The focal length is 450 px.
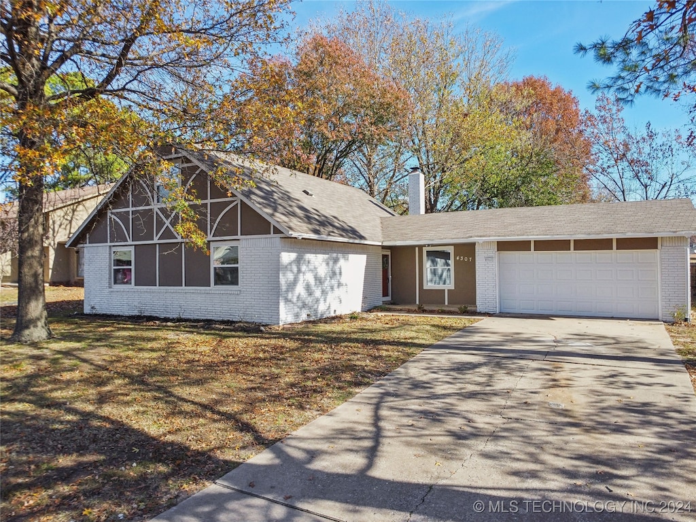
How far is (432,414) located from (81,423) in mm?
4065

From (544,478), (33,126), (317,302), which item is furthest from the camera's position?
(317,302)

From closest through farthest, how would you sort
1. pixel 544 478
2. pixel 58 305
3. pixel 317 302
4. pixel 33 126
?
pixel 544 478
pixel 33 126
pixel 317 302
pixel 58 305

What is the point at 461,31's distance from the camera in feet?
87.9

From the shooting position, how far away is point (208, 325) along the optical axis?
12.9 metres

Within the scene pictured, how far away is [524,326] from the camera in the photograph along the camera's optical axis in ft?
39.7

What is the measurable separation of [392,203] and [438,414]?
84.2 feet

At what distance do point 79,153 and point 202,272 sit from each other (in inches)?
198

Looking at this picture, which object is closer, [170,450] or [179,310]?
[170,450]

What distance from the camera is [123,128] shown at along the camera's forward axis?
27.5 feet

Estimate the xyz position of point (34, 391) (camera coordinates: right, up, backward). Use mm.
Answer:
(-4399, -1835, -6258)

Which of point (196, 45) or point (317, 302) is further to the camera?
point (317, 302)

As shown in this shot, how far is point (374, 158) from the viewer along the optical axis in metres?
28.4

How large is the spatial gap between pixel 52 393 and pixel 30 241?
502cm

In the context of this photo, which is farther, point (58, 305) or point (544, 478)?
point (58, 305)

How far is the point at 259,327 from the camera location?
1217 cm

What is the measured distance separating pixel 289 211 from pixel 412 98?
53.2 feet

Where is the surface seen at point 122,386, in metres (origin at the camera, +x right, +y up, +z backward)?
(-3.31, -1.84, -6.56)

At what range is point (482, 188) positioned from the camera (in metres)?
27.9

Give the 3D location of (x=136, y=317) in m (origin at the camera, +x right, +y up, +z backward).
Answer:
(-7.04, -1.87, -14.88)

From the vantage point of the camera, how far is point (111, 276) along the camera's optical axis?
15781 millimetres

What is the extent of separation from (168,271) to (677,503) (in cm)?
1403

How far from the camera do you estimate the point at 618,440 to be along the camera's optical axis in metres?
4.56
